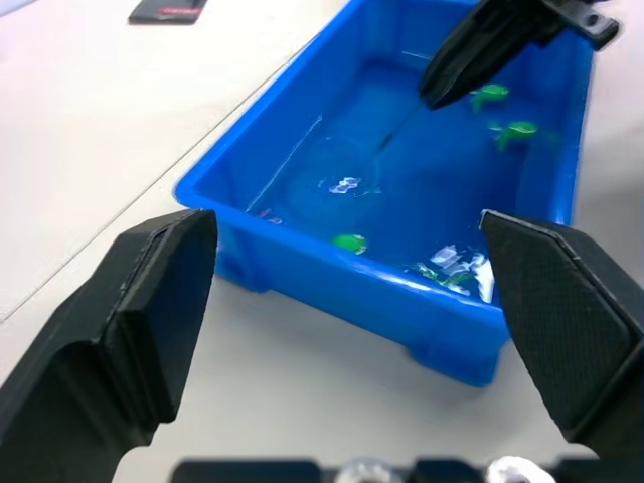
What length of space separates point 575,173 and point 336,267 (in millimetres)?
147

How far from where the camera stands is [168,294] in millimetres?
65

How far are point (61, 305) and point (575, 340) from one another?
8.2cm

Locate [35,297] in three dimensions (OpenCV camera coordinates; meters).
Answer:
(-0.204, 0.042, 0.277)

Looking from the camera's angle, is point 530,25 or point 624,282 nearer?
point 624,282

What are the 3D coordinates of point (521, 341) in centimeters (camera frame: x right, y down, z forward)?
(4.1, 2.1, 8.1)

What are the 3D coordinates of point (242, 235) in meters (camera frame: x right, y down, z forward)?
(-0.042, -0.002, 0.209)

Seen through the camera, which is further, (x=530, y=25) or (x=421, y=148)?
(x=421, y=148)

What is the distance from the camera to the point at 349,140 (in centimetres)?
33.0

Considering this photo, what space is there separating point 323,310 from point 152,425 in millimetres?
192

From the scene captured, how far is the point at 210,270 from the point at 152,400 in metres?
0.033

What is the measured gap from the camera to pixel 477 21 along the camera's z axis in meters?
0.240

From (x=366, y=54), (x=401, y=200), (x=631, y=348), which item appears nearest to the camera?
(x=631, y=348)

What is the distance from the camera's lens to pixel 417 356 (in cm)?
23.2

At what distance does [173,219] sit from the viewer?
78mm

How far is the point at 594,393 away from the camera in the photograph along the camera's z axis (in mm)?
61

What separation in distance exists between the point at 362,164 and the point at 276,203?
7.7 centimetres

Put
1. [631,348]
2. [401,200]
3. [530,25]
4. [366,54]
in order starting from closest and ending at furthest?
[631,348]
[530,25]
[401,200]
[366,54]

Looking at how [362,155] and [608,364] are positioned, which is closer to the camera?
[608,364]

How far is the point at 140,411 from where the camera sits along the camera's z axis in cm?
6.3

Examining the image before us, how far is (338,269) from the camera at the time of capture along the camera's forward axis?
0.629ft

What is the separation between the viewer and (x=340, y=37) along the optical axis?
31.0 cm

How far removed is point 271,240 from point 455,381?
0.134 metres
